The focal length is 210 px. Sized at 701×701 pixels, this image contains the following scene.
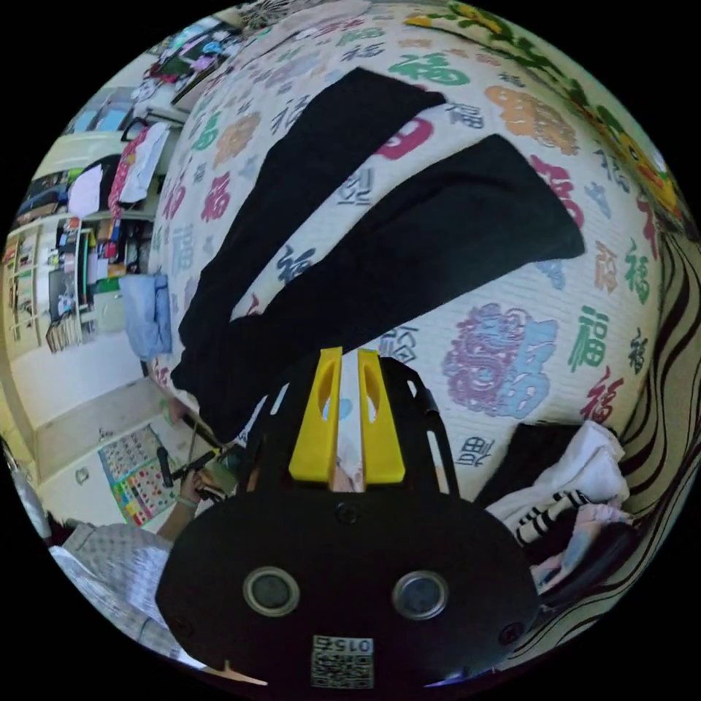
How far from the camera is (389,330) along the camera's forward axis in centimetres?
24.9

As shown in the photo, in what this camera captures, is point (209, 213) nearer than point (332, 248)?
No

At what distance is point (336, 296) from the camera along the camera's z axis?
0.850ft

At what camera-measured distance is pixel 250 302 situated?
0.323 metres

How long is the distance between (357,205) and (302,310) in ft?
0.523

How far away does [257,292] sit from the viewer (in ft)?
1.023

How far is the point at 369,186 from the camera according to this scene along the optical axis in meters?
0.206

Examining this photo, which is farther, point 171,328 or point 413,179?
point 171,328

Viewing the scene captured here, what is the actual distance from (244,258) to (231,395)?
0.879 ft

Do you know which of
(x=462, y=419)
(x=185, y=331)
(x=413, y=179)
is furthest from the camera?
(x=185, y=331)

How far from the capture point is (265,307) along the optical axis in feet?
1.035

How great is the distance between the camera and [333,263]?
9.81 inches

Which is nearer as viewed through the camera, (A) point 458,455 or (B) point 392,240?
(B) point 392,240

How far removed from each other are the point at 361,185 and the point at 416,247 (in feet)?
0.367

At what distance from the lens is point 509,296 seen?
7.44 inches

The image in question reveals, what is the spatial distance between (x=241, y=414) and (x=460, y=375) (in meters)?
0.415

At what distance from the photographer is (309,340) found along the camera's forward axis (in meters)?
0.291

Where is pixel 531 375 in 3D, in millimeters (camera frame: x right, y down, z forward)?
(227, 23, 201)

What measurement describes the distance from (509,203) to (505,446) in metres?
0.323

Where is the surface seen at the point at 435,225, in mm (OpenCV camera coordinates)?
(93, -147, 191)

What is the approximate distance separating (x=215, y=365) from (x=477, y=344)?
0.467 metres

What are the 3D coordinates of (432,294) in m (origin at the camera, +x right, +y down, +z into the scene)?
(0.092, -0.071, 0.218)

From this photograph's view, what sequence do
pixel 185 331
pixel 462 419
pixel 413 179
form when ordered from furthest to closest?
pixel 185 331, pixel 462 419, pixel 413 179
